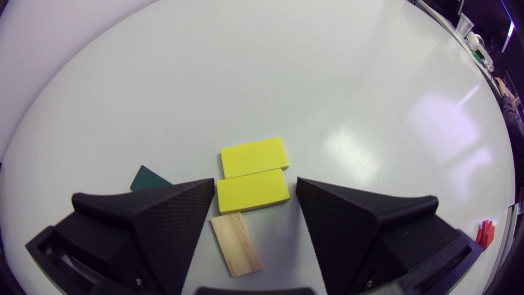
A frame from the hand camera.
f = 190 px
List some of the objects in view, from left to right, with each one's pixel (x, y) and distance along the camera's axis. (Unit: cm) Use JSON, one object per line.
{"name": "dark green block", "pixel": [145, 179], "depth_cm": 11.3}
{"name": "wooden block", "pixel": [237, 248], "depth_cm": 9.4}
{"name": "yellow block", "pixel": [241, 160], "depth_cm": 11.9}
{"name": "yellow block", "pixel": [249, 192], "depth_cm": 10.8}

